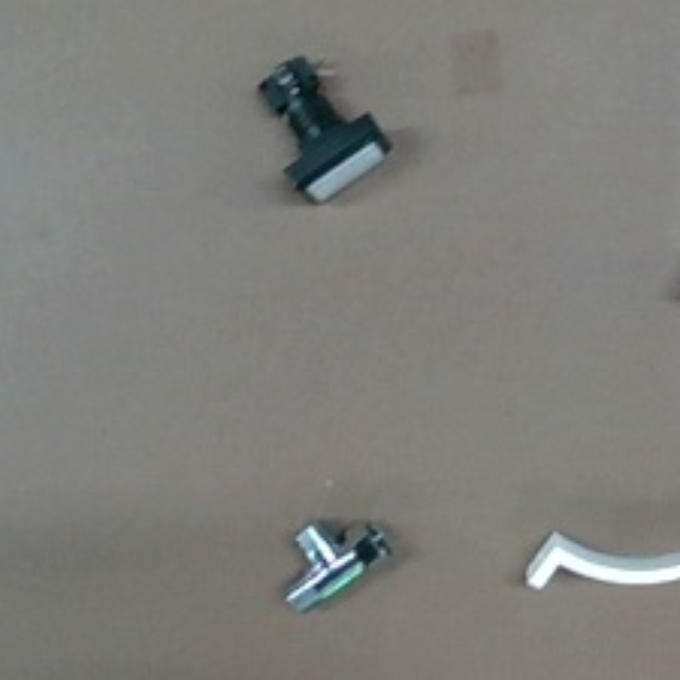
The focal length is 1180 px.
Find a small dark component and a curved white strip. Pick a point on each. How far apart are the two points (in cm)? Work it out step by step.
Small dark component: at (340, 152), depth ~ 56.2 cm
Curved white strip: at (563, 551), depth ~ 60.3 cm
Difference across the image ~ 22.2 cm
Depth difference = 60.3 - 56.2 = 4.1 cm
Straight-line distance = sqrt(difference across the image**2 + depth difference**2) = sqrt(22.2**2 + 4.1**2) = 22.6 cm
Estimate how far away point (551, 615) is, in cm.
62.4
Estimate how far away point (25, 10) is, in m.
0.575
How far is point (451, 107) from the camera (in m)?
0.581
